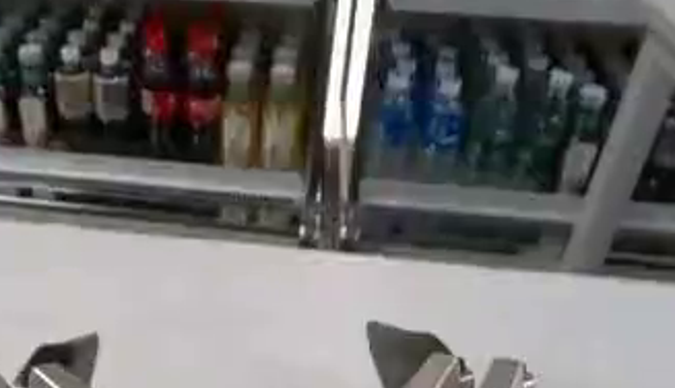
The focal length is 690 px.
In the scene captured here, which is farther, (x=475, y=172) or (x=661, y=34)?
(x=475, y=172)

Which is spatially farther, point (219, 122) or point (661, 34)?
point (219, 122)

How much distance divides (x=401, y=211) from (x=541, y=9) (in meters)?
0.362

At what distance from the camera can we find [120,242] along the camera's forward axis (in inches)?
13.68

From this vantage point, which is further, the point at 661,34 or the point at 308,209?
the point at 308,209

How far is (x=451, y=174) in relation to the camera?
3.901 ft

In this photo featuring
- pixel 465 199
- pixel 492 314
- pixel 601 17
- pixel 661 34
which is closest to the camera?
pixel 492 314

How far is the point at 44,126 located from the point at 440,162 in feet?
2.232

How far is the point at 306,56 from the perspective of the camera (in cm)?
115.7

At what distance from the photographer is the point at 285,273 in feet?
1.137

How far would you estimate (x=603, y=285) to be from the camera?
37.5 cm

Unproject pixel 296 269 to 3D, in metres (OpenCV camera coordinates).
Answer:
(-0.022, 0.038, 0.351)

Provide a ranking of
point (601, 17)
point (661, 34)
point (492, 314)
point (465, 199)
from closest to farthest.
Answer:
point (492, 314) < point (661, 34) < point (601, 17) < point (465, 199)

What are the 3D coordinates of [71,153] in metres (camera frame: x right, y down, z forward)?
(-0.467, -0.071, 1.144)

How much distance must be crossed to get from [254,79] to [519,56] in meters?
0.438

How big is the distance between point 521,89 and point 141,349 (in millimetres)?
948

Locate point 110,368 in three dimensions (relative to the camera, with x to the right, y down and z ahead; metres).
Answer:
(-0.097, 0.074, 0.279)

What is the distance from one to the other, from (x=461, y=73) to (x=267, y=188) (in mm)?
376

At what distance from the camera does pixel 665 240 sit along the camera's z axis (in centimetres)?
118.6

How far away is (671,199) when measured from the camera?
1.206m

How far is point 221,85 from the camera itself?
3.657ft

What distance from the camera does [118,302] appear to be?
31.2 cm

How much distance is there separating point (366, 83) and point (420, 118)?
0.146 m
